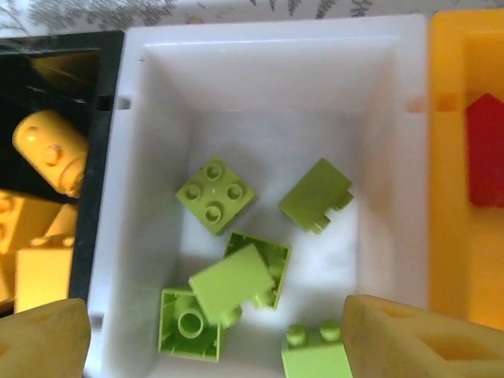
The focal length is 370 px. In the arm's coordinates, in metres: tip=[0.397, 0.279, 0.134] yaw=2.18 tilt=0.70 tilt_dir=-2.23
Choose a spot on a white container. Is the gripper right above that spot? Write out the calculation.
White container: at (269, 38)
Going straight down, the gripper lands at: (251, 292)
Error right in the picture ≈ 0.016 m
Error up in the picture ≈ 0.098 m
Picture right, in the arm's axes = (cos(yaw), sin(yaw)) = (cos(2.18), sin(2.18)) = (-0.572, 0.820)
Picture up, in the arm's axes = (-sin(yaw), cos(yaw)) = (-0.820, -0.572)
Move = error right · picture right + error up · picture up = 0.016 · (-0.572, 0.820) + 0.098 · (-0.820, -0.572) = (-0.090, -0.043) m
Target = tip + move = (0.397, 0.279) + (-0.090, -0.043) = (0.307, 0.236) m
Distance to move = √((-0.090)² + (-0.043)²) = 0.100 m
Lined up (within 0.02 m)? 0.100 ≥ 0.02, so no
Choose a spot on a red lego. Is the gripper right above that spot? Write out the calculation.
Red lego: at (486, 151)
Going straight down, the gripper lands at: (251, 292)
Error right in the picture ≈ 0.103 m
Error up in the picture ≈ 0.056 m
Picture right, in the arm's axes = (cos(yaw), sin(yaw)) = (cos(2.18), sin(2.18)) = (-0.572, 0.820)
Picture up, in the arm's axes = (-sin(yaw), cos(yaw)) = (-0.820, -0.572)
Move = error right · picture right + error up · picture up = 0.103 · (-0.572, 0.820) + 0.056 · (-0.820, -0.572) = (-0.105, 0.052) m
Target = tip + move = (0.397, 0.279) + (-0.105, 0.052) = (0.292, 0.331) m
Distance to move = √((-0.105)² + 0.052²) = 0.117 m
Lined up (within 0.02 m)? 0.117 ≥ 0.02, so no
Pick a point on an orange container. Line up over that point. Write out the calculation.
Orange container: at (463, 231)
Going straight down, the gripper lands at: (251, 292)
Error right in the picture ≈ 0.073 m
Error up in the picture ≈ 0.020 m
Picture right, in the arm's axes = (cos(yaw), sin(yaw)) = (cos(2.18), sin(2.18)) = (-0.572, 0.820)
Picture up, in the arm's axes = (-sin(yaw), cos(yaw)) = (-0.820, -0.572)
Move = error right · picture right + error up · picture up = 0.073 · (-0.572, 0.820) + 0.020 · (-0.820, -0.572) = (-0.058, 0.048) m
Target = tip + move = (0.397, 0.279) + (-0.058, 0.048) = (0.339, 0.327) m
Distance to move = √((-0.058)² + 0.048²) = 0.075 m
Lined up to begin with (within 0.02 m)? 0.075 ≥ 0.02, so no
